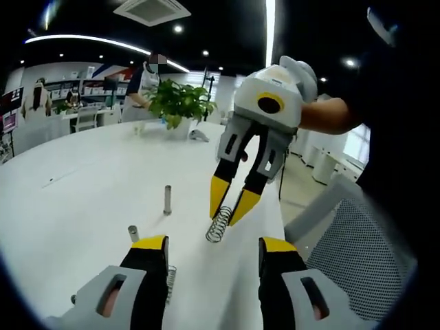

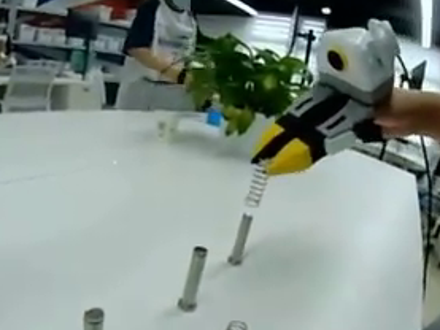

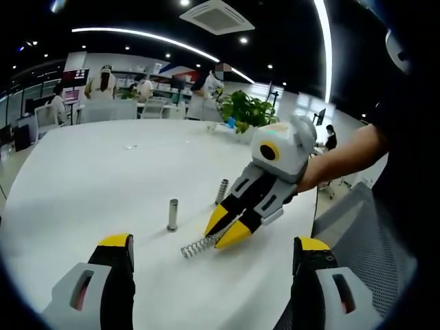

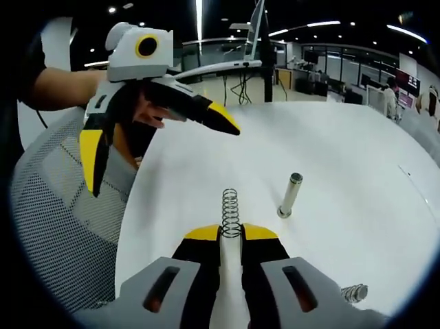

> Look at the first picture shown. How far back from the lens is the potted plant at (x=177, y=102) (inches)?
26.2
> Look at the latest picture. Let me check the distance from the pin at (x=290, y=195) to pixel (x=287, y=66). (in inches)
236.5
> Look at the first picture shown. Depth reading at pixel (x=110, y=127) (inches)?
32.7
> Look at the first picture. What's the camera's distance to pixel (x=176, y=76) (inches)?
174.9
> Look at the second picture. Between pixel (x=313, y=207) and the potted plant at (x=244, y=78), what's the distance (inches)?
15.8
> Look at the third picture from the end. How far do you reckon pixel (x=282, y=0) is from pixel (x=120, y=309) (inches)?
215.3
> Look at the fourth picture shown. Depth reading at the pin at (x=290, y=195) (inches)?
5.1
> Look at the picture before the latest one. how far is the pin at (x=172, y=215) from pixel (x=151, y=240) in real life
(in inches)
2.1
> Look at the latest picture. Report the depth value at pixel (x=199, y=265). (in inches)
2.2
